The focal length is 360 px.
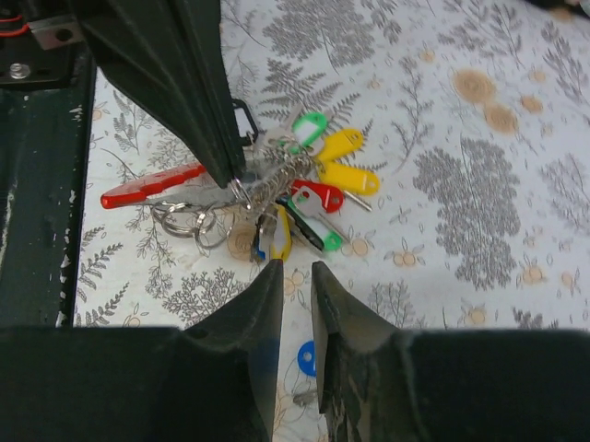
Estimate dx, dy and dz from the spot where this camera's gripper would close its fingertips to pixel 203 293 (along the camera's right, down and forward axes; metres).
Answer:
(-0.063, 0.027, 0.092)

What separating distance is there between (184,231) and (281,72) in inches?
6.59

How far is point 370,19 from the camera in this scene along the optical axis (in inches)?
13.90

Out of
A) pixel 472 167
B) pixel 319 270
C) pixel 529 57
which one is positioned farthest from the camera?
pixel 529 57

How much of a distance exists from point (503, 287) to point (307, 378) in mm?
154

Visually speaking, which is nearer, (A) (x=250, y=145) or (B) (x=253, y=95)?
(A) (x=250, y=145)

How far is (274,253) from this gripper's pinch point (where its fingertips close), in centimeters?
10.1

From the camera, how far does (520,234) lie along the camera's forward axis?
10.82 inches

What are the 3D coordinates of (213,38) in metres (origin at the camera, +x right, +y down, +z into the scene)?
(-0.029, -0.063, 0.120)

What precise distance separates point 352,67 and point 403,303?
0.703ft

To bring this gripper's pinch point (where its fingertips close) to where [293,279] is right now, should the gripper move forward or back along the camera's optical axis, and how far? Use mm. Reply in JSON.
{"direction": "forward", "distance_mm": 100}

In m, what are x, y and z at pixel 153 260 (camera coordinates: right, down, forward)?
(-0.100, 0.024, 0.248)

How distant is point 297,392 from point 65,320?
155mm

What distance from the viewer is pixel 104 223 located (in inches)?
10.05

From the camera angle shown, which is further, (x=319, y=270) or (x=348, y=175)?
(x=348, y=175)

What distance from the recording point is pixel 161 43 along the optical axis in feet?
0.373

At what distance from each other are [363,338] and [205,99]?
0.318 feet

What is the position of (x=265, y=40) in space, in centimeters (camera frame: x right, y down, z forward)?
(-3.0, -17.1, 33.3)

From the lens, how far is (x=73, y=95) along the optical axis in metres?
0.294

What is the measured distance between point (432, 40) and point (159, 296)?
0.337 metres

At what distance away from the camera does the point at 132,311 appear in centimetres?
23.4

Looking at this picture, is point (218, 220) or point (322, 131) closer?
point (218, 220)

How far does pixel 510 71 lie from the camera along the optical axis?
0.340 metres

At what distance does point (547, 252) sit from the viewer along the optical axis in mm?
270

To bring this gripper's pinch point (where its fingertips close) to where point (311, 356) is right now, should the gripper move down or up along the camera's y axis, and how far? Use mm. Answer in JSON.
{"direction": "down", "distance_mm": 66}

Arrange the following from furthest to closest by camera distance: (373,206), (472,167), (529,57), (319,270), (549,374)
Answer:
(529,57)
(472,167)
(373,206)
(319,270)
(549,374)

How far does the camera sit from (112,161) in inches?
10.80
